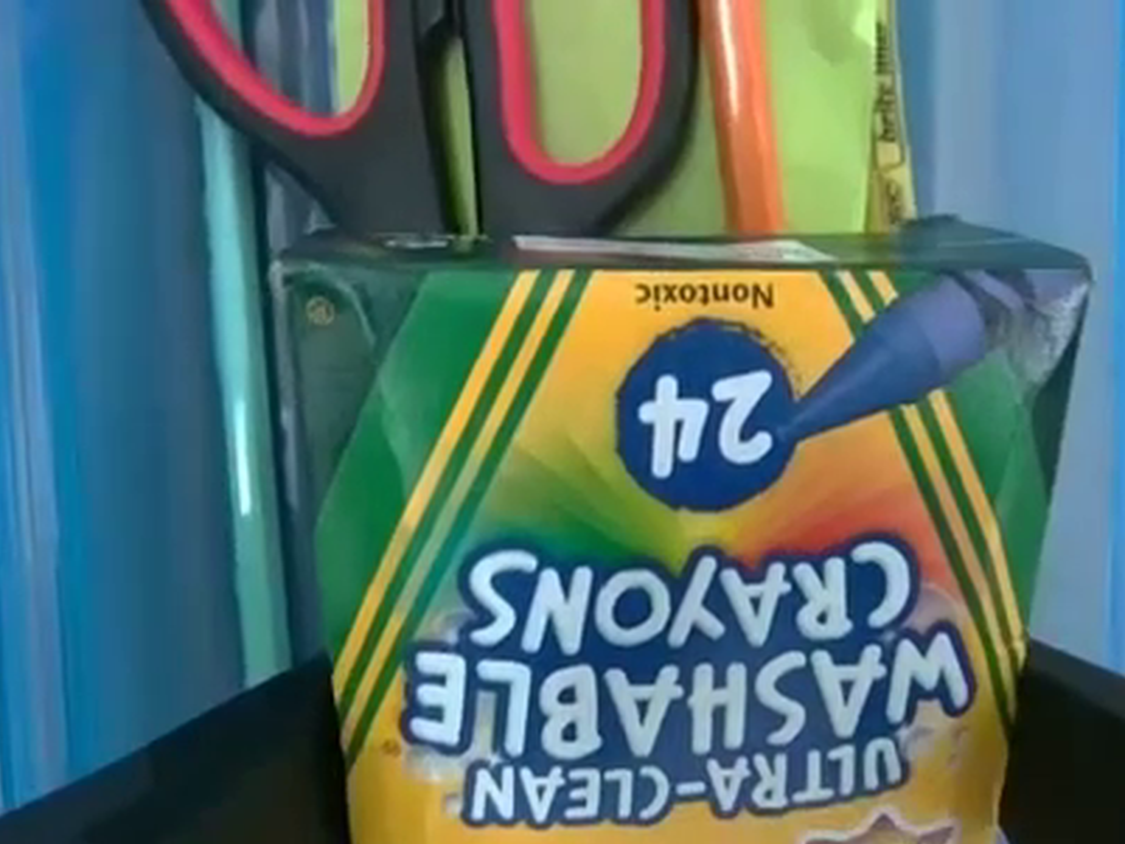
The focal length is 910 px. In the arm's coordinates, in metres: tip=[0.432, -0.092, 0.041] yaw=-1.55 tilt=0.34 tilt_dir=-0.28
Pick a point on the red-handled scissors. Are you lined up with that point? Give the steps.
Red-handled scissors: at (366, 158)
Spot straight below the gripper: (673, 672)
Gap right in the image ≈ -0.039 m
Gap up in the image ≈ 0.068 m
Image right, in the arm's axes = (cos(yaw), sin(yaw)) = (cos(-1.55), sin(-1.55)) = (0.021, -1.000)
Image up, in the arm's axes = (-sin(yaw), cos(yaw)) = (1.000, 0.021)
Move = gap right × image right + gap up × image up = -0.039 × (0.021, -1.000) + 0.068 × (1.000, 0.021) = (0.067, 0.040) m
New position = tip + move = (0.432, -0.092) + (0.067, 0.040) = (0.499, -0.052) m
Distance to move = √(0.067² + 0.040²) = 0.078 m
Lined up (within 0.02 m)? 0.078 ≥ 0.02, so no
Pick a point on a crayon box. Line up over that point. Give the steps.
Crayon box: at (671, 472)
Spot straight below the gripper: (673, 672)
Gap right in the image ≈ -0.006 m
Gap up in the image ≈ 0.024 m
Image right, in the arm's axes = (cos(yaw), sin(yaw)) = (cos(-1.55), sin(-1.55)) = (0.021, -1.000)
Image up, in the arm's axes = (-sin(yaw), cos(yaw)) = (1.000, 0.021)
Move = gap right × image right + gap up × image up = -0.006 × (0.021, -1.000) + 0.024 × (1.000, 0.021) = (0.024, 0.007) m
New position = tip + move = (0.432, -0.092) + (0.024, 0.007) = (0.456, -0.085) m
Distance to move = √(0.024² + 0.007²) = 0.025 m
Lined up already (within 0.02 m)? 0.025 ≥ 0.02, so no
